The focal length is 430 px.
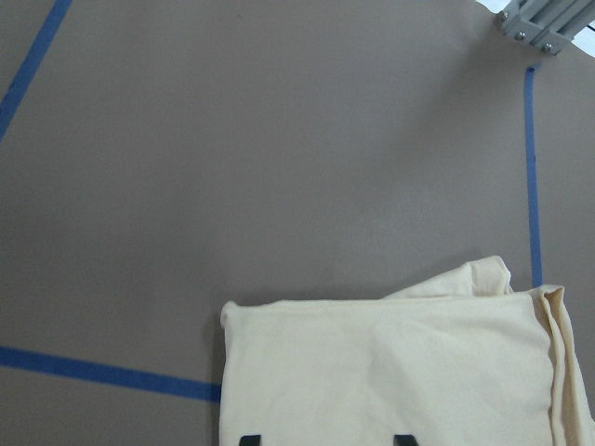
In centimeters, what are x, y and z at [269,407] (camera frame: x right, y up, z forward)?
(-1.7, -10.5, 24.9)

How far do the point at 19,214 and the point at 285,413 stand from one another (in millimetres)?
194

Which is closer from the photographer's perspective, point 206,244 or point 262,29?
point 206,244

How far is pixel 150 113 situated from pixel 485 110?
28.8 cm

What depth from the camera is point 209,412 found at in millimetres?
245

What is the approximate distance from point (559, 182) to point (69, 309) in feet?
1.305

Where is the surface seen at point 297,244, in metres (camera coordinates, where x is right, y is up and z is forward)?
(-0.001, -0.013, 0.293)

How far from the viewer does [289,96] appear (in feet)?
1.095

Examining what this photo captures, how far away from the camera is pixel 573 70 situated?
447 mm

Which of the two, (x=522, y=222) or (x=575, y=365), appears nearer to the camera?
(x=575, y=365)

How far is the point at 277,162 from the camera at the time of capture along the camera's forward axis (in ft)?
1.020

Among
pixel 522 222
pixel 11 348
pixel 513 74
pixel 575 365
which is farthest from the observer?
pixel 513 74

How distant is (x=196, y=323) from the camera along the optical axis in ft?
0.848

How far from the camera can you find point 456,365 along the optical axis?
0.952ft

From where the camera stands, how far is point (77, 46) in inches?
11.71

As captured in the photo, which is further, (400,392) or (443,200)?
(443,200)

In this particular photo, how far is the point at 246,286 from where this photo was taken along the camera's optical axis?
27.4 cm

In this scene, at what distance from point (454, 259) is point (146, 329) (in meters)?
0.221

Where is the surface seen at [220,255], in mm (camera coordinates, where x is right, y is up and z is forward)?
(-49, -19, 276)

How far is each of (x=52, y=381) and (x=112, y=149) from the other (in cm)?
14.2

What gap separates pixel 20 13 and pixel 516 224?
1.313 feet

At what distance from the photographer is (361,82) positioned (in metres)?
0.359

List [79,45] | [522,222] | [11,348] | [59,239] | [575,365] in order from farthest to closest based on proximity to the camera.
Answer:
[522,222]
[575,365]
[79,45]
[59,239]
[11,348]
